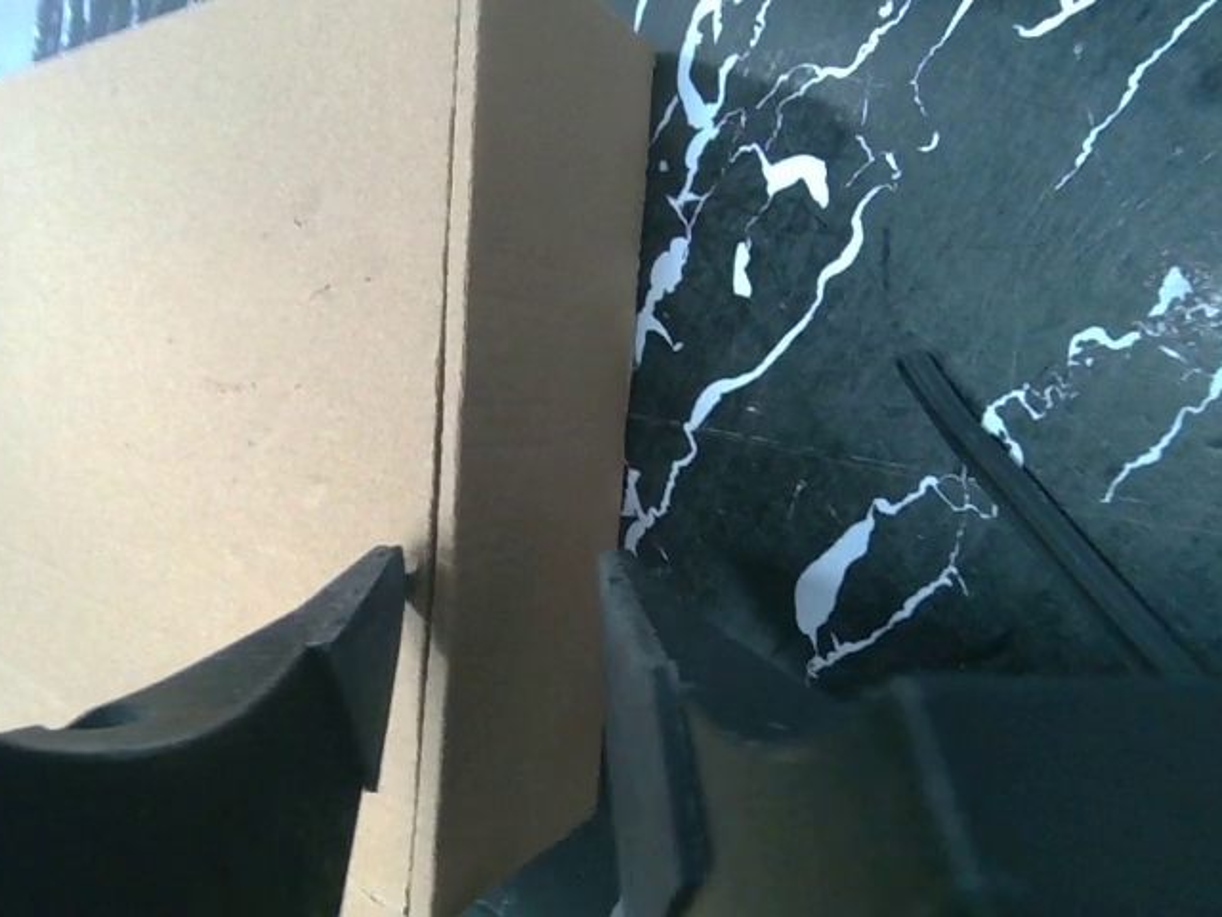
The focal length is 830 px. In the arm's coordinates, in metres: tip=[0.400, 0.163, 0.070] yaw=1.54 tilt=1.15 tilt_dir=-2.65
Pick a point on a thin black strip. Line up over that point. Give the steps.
Thin black strip: pixel (1154, 650)
Where the gripper would land: (496, 564)
Error right in the image ≈ 0.087 m
Error up in the image ≈ -0.010 m
Image right, in the arm's axes = (cos(yaw), sin(yaw)) = (cos(1.54), sin(1.54)) = (0.031, 1.000)
Image up, in the arm's axes = (-sin(yaw), cos(yaw)) = (-1.000, 0.031)
Move = error right × image right + error up × image up = 0.087 × (0.031, 1.000) + (-0.010) × (-1.000, 0.031) = (0.013, 0.087) m
Target = tip + move = (0.400, 0.163) + (0.013, 0.087) = (0.413, 0.250) m
Distance to move = √(0.013² + 0.087²) = 0.088 m
Already lined up (within 0.02 m)? 0.088 ≥ 0.02, so no
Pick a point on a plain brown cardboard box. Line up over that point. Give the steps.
Plain brown cardboard box: pixel (277, 224)
Where the gripper would land: (496, 564)
Error right in the image ≈ -0.047 m
Error up in the image ≈ 0.070 m
Image right, in the arm's axes = (cos(yaw), sin(yaw)) = (cos(1.54), sin(1.54)) = (0.031, 1.000)
Image up, in the arm's axes = (-sin(yaw), cos(yaw)) = (-1.000, 0.031)
Move = error right × image right + error up × image up = -0.047 × (0.031, 1.000) + 0.070 × (-1.000, 0.031) = (-0.071, -0.045) m
Target = tip + move = (0.400, 0.163) + (-0.071, -0.045) = (0.329, 0.118) m
Distance to move = √((-0.071)² + (-0.045)²) = 0.084 m
Already lined up (within 0.02 m)? 0.084 ≥ 0.02, so no
